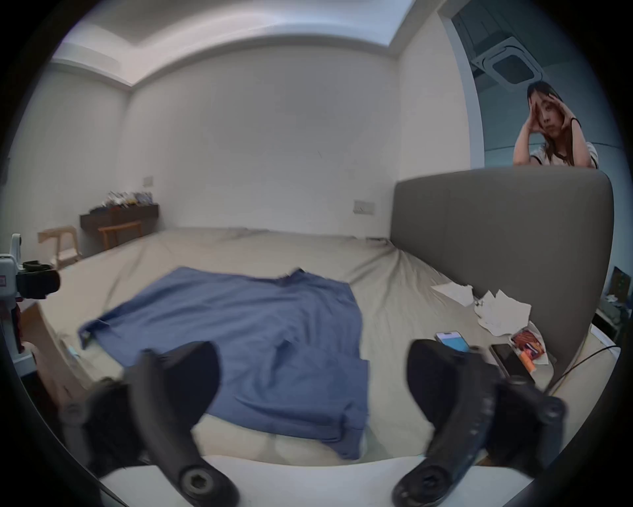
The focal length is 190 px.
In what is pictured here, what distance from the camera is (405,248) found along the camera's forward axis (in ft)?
3.932

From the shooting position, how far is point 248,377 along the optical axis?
0.813 ft

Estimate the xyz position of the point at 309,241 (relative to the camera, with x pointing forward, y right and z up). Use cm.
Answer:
(124.5, -4.6, 8.1)

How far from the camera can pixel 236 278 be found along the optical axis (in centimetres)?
60.9

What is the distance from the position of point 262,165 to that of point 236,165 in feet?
0.770

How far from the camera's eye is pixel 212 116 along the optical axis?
3.977 feet

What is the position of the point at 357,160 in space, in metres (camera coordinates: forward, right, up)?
(1.375, 0.331, 0.752)

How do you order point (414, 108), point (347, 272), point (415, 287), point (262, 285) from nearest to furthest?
point (262, 285), point (415, 287), point (347, 272), point (414, 108)

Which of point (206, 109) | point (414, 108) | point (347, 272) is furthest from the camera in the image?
point (206, 109)

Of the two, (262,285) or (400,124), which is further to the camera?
(400,124)

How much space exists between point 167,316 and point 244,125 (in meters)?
1.562

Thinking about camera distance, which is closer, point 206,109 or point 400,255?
point 400,255

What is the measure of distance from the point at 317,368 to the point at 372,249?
3.237ft

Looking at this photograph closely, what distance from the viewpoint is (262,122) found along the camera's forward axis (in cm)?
126.7

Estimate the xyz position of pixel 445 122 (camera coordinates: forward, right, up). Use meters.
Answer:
(0.725, 0.734, 0.748)

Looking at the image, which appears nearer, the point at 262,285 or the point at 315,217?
the point at 262,285

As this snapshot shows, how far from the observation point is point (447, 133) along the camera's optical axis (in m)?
0.731

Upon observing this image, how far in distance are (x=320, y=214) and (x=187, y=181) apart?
1.273 m

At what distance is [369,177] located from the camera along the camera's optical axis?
1411 mm

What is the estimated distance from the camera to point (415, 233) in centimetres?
105.8

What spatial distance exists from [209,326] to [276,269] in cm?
39.8

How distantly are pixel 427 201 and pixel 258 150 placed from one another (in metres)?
1.306

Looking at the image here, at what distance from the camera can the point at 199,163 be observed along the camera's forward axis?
1.337 m
